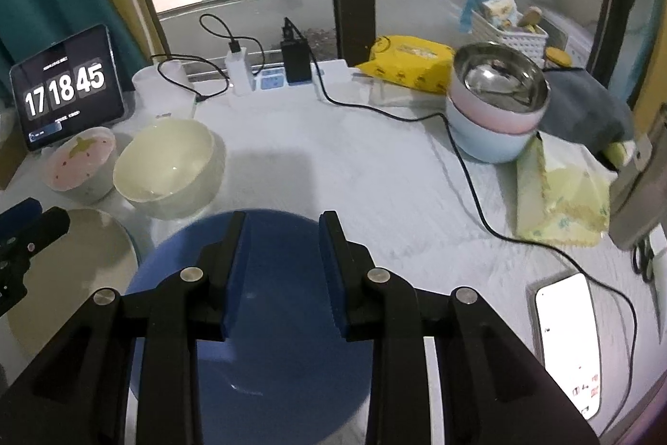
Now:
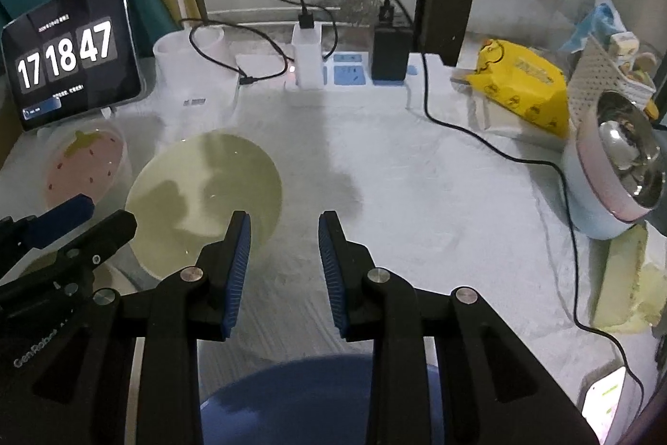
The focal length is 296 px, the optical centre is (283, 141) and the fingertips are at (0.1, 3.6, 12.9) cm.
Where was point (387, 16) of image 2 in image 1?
[288, 33]
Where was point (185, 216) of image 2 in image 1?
[152, 181]
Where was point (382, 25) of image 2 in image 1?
[286, 41]
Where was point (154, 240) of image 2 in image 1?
[131, 199]
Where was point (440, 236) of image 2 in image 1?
[343, 176]
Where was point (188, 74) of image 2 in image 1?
[158, 96]
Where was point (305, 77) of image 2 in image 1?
[238, 87]
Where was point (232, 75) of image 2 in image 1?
[190, 94]
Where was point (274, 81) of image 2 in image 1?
[220, 95]
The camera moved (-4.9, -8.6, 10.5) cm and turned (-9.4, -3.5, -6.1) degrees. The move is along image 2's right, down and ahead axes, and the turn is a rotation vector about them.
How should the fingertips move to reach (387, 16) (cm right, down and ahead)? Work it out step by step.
In image 1: (288, 33)
Lens distortion: too large to triangulate
Depth ≈ 25.3 cm
Right of the camera ≈ 10.0 cm
Down from the camera ≈ -12.0 cm
From the fingertips = (right, down, depth) - fingertips = (10.0, -12.0, 25.3) - (0.1, 3.6, 12.9) = (9.9, -15.6, 12.4) cm
Would closing now pinch that exact spot? no
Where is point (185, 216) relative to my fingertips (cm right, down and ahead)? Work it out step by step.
In image 1: (152, 181)
Lens distortion: small
Corrected for the turn = (152, 181) rotated by (9.4, 3.5, 6.1) degrees = (173, 119)
Shift in y = 119 - 216 = -97 px
Pixels from centre = 119 - 141 = -22 px
Depth = (focal length × move down - pixels from centre × move ahead) / shift = (296 × (-8.6) - (-22) × 10.5) / (-97) = (-2545.6 - (-231)) / (-97) = -2314.6 / (-97) = 23.9 cm
Right of the camera ≈ -8.5 cm
Down from the camera ≈ 6.5 cm
From the fingertips = (right, down, depth) - fingertips = (-8.5, 6.5, 23.9) - (0.1, 3.6, 12.9) = (-8.6, 2.9, 11.0) cm
Would closing now pinch that exact spot? no
